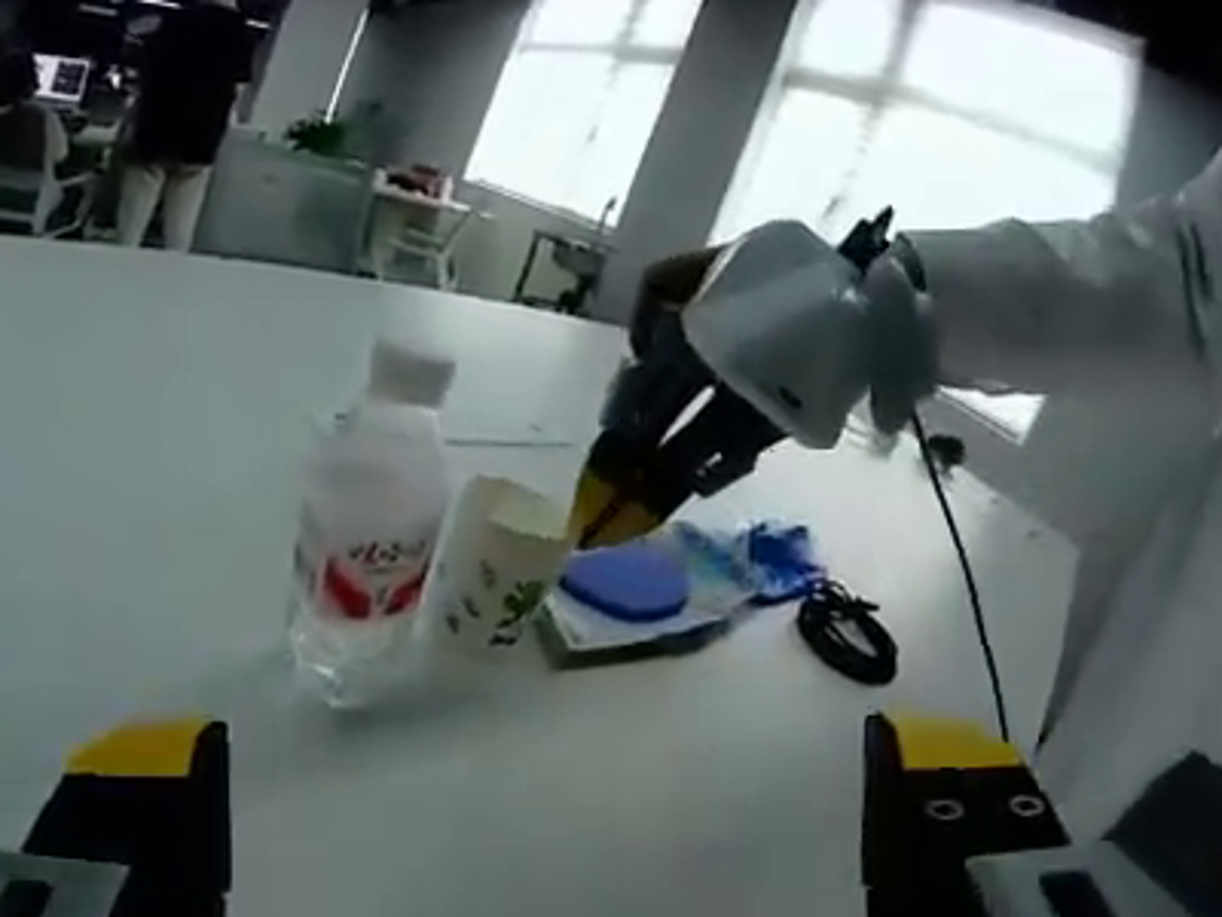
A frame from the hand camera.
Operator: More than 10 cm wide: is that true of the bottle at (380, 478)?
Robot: No
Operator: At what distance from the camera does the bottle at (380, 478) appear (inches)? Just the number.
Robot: 9.4
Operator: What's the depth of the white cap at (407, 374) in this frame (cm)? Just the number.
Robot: 23.0
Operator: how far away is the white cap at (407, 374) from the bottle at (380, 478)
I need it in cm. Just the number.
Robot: 4.1
